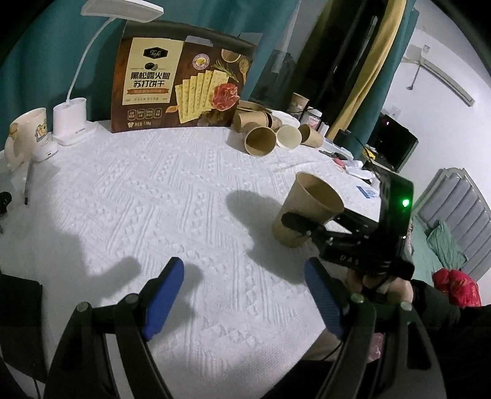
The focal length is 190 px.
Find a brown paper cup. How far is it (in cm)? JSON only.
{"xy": [307, 212], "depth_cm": 20.9}
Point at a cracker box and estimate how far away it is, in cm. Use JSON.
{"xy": [181, 80], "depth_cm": 32.9}
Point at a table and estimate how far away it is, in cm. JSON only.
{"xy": [147, 196], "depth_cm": 23.5}
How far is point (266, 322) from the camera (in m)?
0.170
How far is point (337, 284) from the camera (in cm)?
8.1
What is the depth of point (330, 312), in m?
0.071
